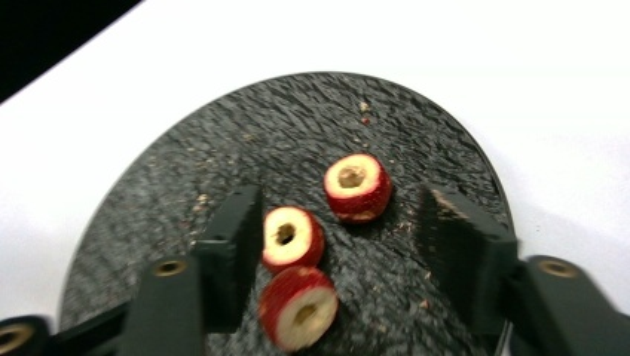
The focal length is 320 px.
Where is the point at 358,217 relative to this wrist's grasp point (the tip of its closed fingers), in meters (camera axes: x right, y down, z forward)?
(0.011, 0.011, 0.029)

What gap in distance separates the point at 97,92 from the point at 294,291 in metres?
0.316

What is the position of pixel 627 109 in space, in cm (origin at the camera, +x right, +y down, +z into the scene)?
(15.3, -3.4, 15.7)

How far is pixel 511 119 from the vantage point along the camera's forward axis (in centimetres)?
17.2

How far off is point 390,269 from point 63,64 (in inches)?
17.52

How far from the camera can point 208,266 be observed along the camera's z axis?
6.7cm

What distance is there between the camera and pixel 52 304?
187 millimetres

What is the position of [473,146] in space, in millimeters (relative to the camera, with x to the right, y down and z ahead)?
(70, -14, 143)

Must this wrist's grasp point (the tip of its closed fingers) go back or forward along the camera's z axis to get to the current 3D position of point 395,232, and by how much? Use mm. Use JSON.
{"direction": "forward", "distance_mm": 29}

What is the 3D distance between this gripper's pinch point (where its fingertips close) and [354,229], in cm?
4.3

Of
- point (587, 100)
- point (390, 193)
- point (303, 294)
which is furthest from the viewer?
point (587, 100)

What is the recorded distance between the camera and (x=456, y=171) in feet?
0.461

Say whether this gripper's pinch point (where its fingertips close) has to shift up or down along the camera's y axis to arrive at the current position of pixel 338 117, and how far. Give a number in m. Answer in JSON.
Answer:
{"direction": "up", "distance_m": 0.041}

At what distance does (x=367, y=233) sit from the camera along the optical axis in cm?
14.7

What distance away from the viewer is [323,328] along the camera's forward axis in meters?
0.124

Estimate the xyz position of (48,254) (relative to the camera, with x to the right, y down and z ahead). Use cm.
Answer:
(-17.5, 5.1, 21.1)

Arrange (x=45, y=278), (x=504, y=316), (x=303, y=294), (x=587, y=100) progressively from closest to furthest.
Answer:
(x=504, y=316)
(x=303, y=294)
(x=587, y=100)
(x=45, y=278)

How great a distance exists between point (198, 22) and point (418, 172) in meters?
0.307

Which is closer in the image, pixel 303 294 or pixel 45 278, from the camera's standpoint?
pixel 303 294

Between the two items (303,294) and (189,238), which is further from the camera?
(189,238)

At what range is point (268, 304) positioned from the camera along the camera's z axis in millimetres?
115

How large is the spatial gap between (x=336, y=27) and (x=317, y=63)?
4.5 centimetres

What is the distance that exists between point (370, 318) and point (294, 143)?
0.103 m

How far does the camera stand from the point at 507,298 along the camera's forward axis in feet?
0.226

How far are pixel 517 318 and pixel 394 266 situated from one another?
0.071 metres

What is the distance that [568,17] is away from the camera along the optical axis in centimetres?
20.2

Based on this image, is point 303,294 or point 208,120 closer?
point 303,294
